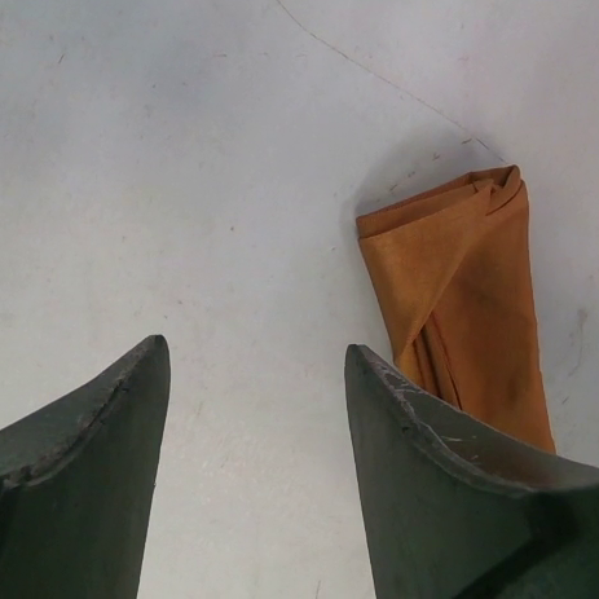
am I lined up on the cloth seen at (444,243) to within 0.05 metres
Yes or no?
=> no
How far to go forward till I'm level with the cloth (metres)?
=> 0.090
